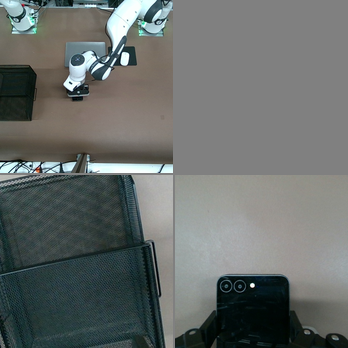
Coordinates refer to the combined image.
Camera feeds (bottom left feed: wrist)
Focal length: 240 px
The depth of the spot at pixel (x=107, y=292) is 488 mm.
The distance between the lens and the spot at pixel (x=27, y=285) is 479 mm.
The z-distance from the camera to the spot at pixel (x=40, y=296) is 485 mm.
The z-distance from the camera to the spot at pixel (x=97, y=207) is 455 mm.
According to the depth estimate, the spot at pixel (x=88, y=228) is 463 mm from the camera.
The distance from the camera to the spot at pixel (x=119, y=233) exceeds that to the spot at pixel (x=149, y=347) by 334 mm.
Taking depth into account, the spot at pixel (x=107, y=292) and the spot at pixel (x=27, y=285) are 164 mm apart.
